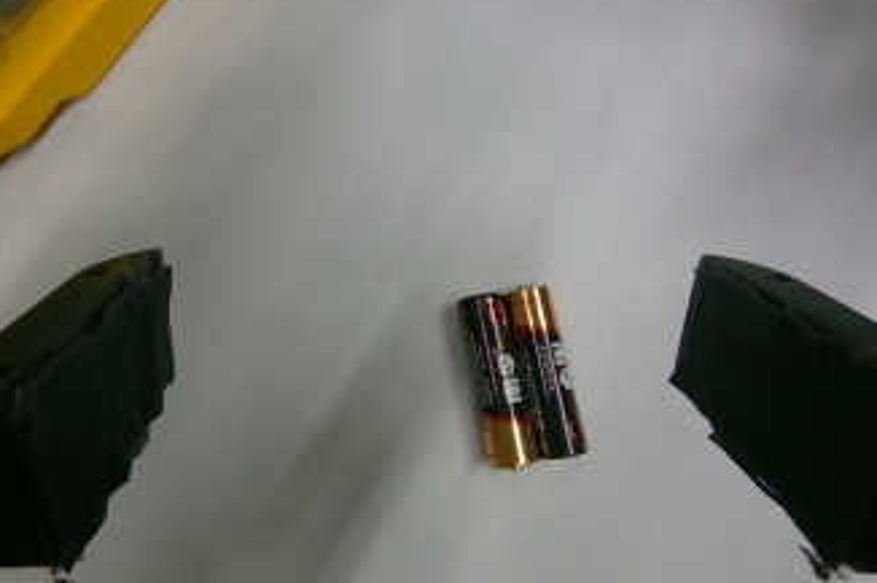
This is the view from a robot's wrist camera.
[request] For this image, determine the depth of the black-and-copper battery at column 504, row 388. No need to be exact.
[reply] 16 centimeters.
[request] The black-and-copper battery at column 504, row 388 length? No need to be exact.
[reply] 5 centimeters.
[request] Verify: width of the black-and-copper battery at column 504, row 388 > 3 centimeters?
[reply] No.
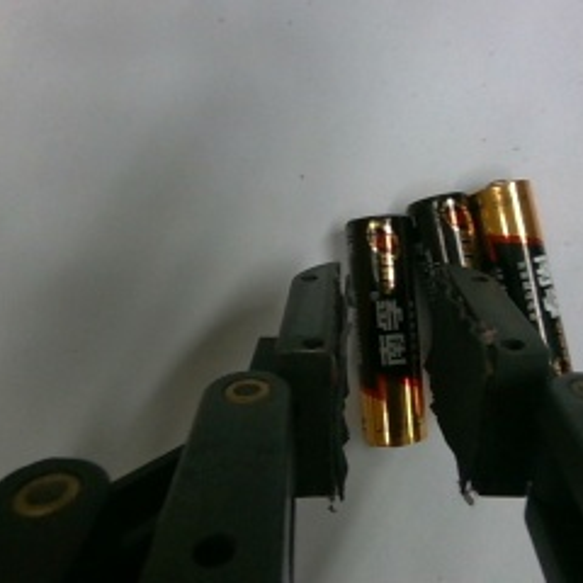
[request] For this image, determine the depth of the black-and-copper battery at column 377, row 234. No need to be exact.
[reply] 11 centimeters.
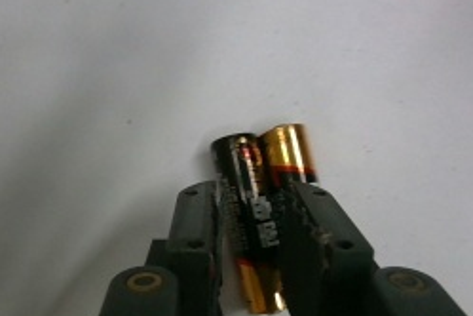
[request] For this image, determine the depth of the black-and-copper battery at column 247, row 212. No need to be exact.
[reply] 10 centimeters.
